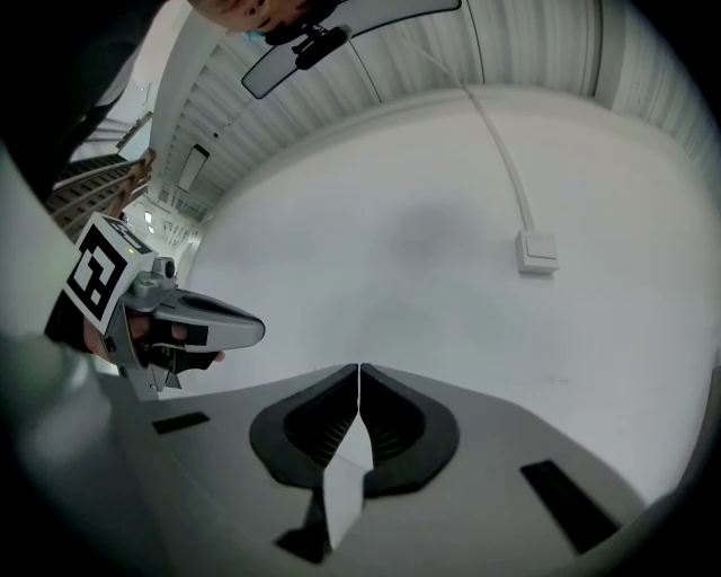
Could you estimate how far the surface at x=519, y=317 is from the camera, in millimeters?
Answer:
Around 271 mm
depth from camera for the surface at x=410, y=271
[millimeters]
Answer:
Around 410 mm
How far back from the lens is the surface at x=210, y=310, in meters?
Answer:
Around 0.142 m
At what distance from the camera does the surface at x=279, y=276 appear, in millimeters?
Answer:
Around 645 mm
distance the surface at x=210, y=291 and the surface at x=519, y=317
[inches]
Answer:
Around 65.7 in
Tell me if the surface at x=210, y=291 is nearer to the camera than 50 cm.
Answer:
No
